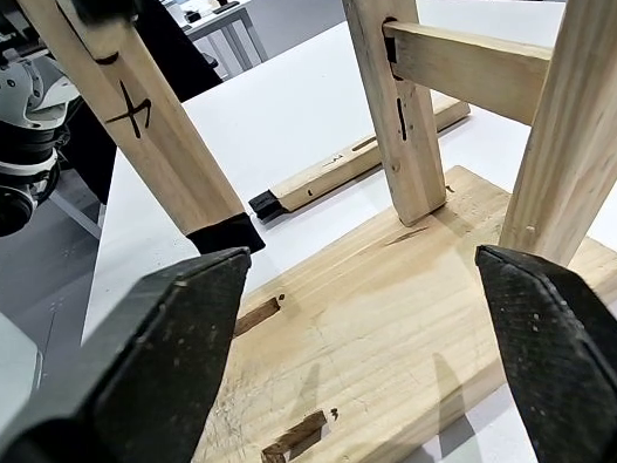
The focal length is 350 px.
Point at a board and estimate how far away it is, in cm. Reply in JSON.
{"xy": [365, 347], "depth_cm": 19.6}
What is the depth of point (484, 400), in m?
0.18
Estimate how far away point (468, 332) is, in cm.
18.3
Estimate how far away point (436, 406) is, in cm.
16.5
